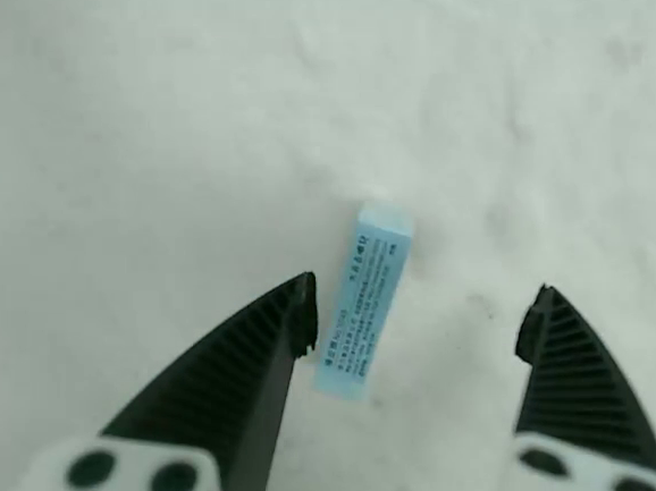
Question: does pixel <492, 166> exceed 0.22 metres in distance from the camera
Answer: Nope.

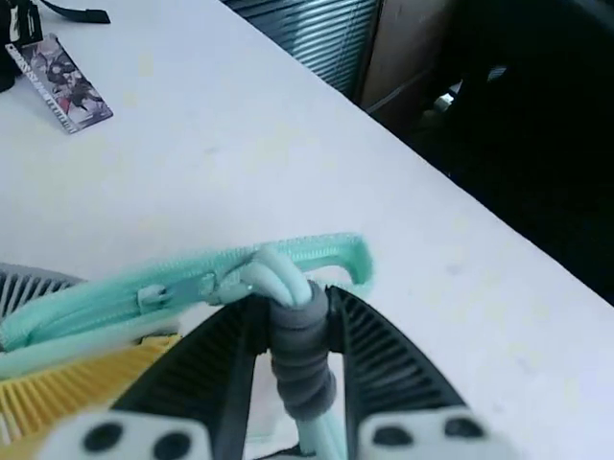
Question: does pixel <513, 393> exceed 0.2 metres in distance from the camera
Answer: Yep.

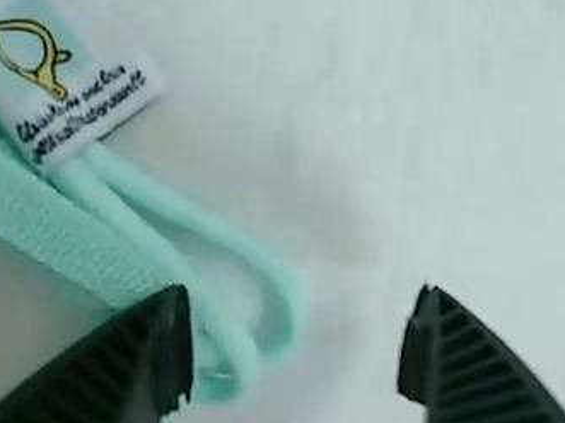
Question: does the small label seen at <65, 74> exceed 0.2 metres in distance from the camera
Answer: Nope.

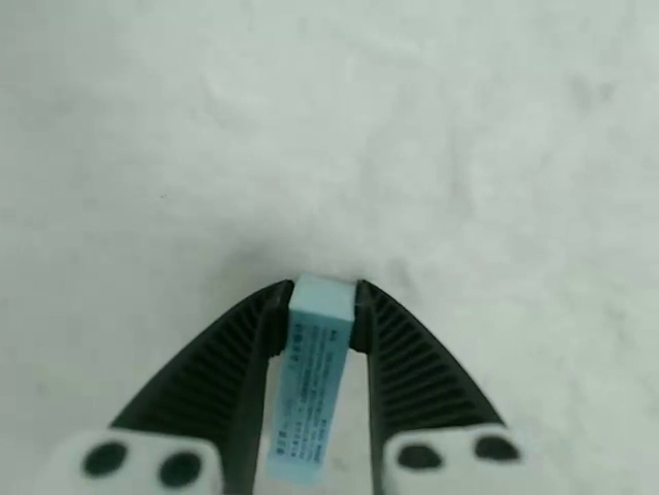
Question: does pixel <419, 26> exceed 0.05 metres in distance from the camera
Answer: Yep.

